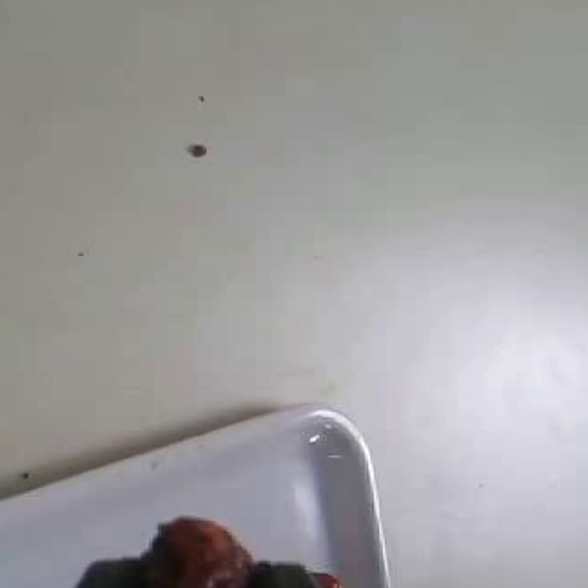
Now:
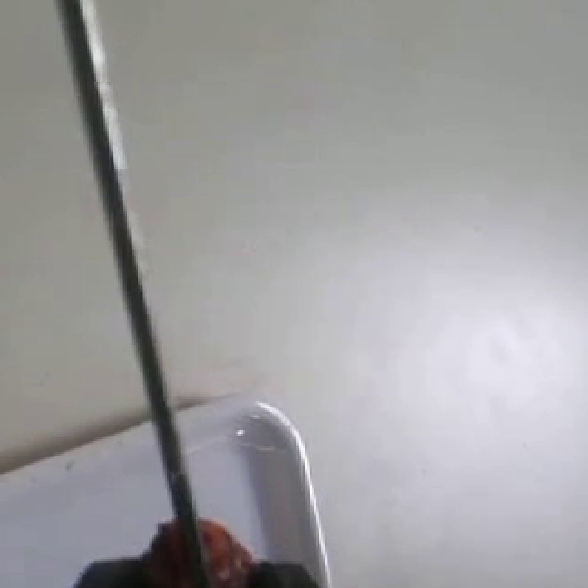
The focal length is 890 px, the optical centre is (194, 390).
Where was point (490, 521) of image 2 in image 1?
[543, 541]
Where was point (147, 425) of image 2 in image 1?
[225, 429]
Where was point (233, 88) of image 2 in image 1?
[314, 107]
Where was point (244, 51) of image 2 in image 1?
[326, 72]
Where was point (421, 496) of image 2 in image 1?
[478, 512]
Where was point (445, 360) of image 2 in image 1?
[505, 379]
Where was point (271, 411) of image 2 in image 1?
[339, 419]
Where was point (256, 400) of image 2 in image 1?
[326, 409]
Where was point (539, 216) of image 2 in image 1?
out of view
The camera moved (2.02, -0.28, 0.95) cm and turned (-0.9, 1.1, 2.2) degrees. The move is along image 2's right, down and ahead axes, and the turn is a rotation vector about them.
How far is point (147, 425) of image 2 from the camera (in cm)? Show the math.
In image 1: (225, 429)
Lens distortion: small
Corrected for the turn = (225, 429) rotated by (0.9, -1.1, -2.2) degrees = (209, 414)
Shift in x = 209 - 147 = 62 px
Pixels from centre = 209 - 194 = 15 px
Depth = (focal length * move right - pixels from centre * move ahead) / shift = (890 * 2.02 - 15 * 0.95) / 62 = (1797.8 - 14.25) / 62 = 1783.55 / 62 = 28.8 cm
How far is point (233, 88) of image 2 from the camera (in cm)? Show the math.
In image 1: (314, 107)
Lens distortion: small
Corrected for the turn = (314, 107) rotated by (0.9, -1.1, -2.2) degrees = (286, 88)
Shift in x = 286 - 233 = 53 px
Pixels from centre = 286 - 194 = 92 px
Depth = (focal length * move right - pixels from centre * move ahead) / shift = (890 * 2.02 - 92 * 0.95) / 53 = (1797.8 - 87.4) / 53 = 1710.4 / 53 = 32.3 cm
